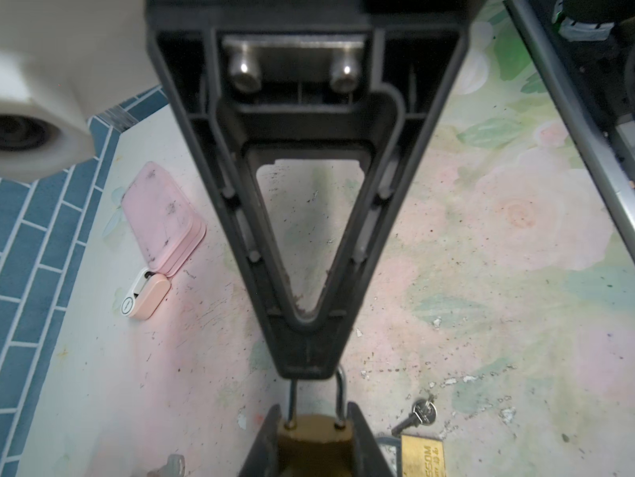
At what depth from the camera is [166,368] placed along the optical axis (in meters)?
0.305

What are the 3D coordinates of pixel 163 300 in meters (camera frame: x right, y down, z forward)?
(-0.209, 0.079, 0.352)

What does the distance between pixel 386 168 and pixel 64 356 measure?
0.575 metres

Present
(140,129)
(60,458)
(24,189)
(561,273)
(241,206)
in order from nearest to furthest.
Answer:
1. (241,206)
2. (561,273)
3. (60,458)
4. (24,189)
5. (140,129)

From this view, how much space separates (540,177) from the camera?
21.8 centimetres

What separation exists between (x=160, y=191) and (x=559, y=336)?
0.466m

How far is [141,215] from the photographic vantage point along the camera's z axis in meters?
0.397

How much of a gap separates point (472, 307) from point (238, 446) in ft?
0.765

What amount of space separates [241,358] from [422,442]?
0.582 ft

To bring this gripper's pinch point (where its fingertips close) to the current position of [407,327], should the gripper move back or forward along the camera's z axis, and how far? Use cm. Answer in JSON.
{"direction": "forward", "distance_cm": 12.4}

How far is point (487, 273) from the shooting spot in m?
0.206

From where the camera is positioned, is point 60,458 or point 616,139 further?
point 60,458

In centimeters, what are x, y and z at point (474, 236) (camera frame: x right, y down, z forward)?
(12.8, 0.0, 22.0)

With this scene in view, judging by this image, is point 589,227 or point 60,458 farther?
point 60,458

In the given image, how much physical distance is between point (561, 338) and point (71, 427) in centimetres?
55.4

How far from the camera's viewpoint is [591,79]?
22.4cm

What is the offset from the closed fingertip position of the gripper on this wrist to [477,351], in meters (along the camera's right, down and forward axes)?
(0.117, 0.018, 0.099)

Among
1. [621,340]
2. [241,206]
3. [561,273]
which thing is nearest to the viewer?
[241,206]

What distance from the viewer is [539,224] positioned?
0.205 m

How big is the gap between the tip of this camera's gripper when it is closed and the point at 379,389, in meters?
0.136

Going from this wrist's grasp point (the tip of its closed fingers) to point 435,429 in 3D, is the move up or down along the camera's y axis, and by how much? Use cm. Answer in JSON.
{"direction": "down", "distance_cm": 6.7}

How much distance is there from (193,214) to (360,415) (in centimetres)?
33.2

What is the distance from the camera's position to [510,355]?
0.180 meters

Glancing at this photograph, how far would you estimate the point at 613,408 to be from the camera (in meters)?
0.151

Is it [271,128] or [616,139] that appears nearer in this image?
[271,128]

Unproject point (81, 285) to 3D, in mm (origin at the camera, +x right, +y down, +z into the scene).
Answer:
(-419, 77, 459)

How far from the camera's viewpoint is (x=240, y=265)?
66 millimetres
